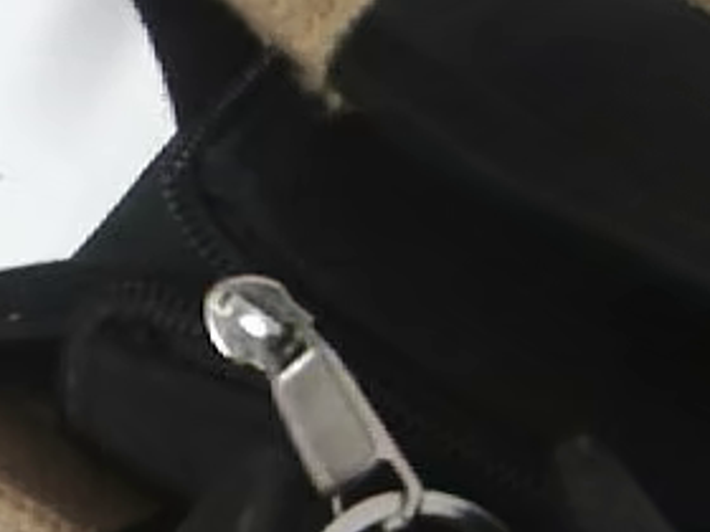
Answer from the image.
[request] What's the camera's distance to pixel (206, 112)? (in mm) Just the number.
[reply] 146
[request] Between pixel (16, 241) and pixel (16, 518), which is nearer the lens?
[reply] pixel (16, 518)
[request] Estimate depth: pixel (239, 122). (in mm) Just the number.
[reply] 145
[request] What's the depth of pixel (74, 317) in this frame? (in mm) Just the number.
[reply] 145
